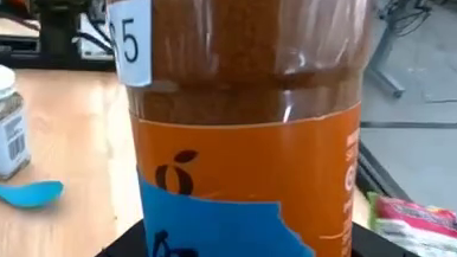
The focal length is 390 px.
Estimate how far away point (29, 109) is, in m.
0.494
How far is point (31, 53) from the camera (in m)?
0.567
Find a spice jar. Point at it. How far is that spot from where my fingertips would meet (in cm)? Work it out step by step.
Where the fingertips would meet: at (239, 218), depth ~ 10.9 cm
Spice jar: at (243, 164), depth ~ 5.8 cm
Ahead = object depth - fingertip depth = 5.8 - 10.9 = -5.1 cm
Right of the fingertips ~ -0.4 cm
Down from the fingertips ~ -1.7 cm
Distance = sqrt(ahead**2 + right**2 + down**2) = sqrt((-5.1)**2 + (-0.4)**2 + (-1.7)**2) = 5.4 cm
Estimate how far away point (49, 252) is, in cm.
33.6
